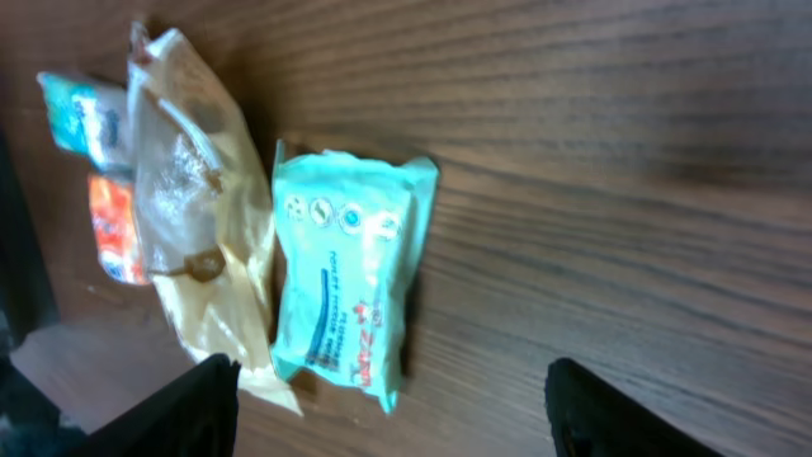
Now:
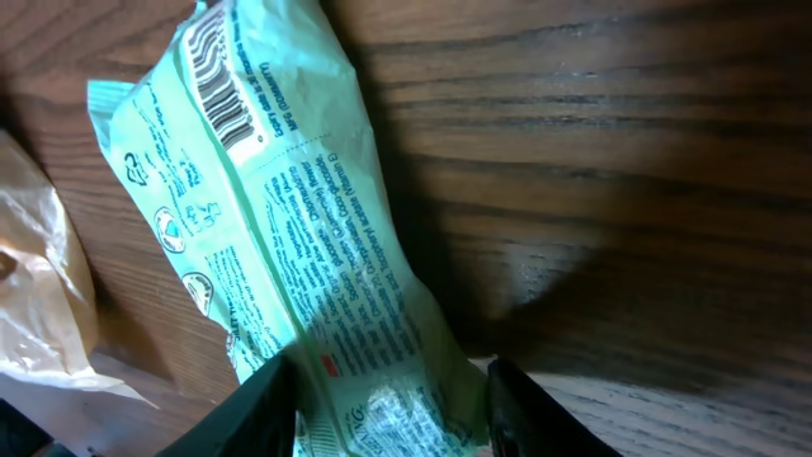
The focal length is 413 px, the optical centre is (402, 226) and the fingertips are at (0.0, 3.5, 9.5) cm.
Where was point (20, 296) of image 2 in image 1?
[224, 296]
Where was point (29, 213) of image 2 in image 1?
[252, 230]
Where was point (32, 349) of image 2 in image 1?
[228, 345]
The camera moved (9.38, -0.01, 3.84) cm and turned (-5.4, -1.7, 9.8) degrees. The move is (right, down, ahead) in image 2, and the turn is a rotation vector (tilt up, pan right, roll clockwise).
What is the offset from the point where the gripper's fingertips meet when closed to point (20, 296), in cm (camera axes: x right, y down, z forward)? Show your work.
Same point in image 1: (224, 296)
Lens distortion: small
With the camera's turn undone = (224, 296) rotated by (5.4, 1.7, -9.8) degrees = (252, 283)
Disparity in x = 252 - 20 = 232 px
Pixels from centre = 252 - 402 = -150 px
Depth = (focal length * move right - pixels from centre * move ahead) / disparity = (413 * 9.38 - (-150) * 3.84) / 232 = (3873.94 - (-576)) / 232 = 4449.94 / 232 = 19.2 cm
Right of the camera ~ -18.0 cm
Down from the camera ~ 3.3 cm
Offset = (right, down, depth) - fingertips = (-18.0, 3.3, 19.2) - (0.0, 3.5, 9.5) = (-18.0, -0.2, 9.7) cm
Would closing now pinch that exact spot? no
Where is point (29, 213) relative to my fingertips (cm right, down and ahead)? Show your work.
Same point in image 1: (252, 230)
Lens distortion: small
With the camera's turn undone = (252, 230) rotated by (5.4, 1.7, -9.8) degrees = (265, 216)
Disparity in x = 265 - 29 = 236 px
Pixels from centre = 265 - 402 = -137 px
Depth = (focal length * move right - pixels from centre * move ahead) / disparity = (413 * 9.38 - (-137) * 3.84) / 236 = (3873.94 - (-526.08)) / 236 = 4400.02 / 236 = 18.6 cm
Right of the camera ~ -17.0 cm
Down from the camera ~ -0.6 cm
Offset = (right, down, depth) - fingertips = (-17.0, -0.6, 18.6) - (0.0, 3.5, 9.5) = (-17.0, -4.1, 9.1) cm
Would closing now pinch that exact spot? no
